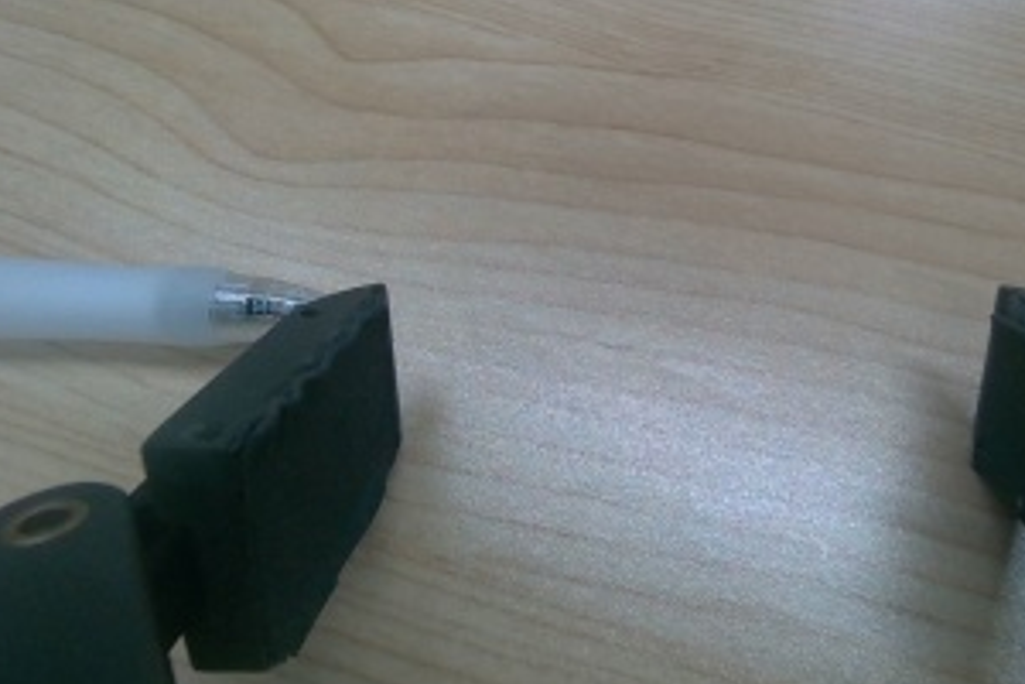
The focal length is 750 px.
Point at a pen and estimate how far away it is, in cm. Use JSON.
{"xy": [8, 299], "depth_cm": 10.3}
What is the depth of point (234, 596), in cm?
6.2
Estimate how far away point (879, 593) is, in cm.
9.4
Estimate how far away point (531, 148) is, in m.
0.13
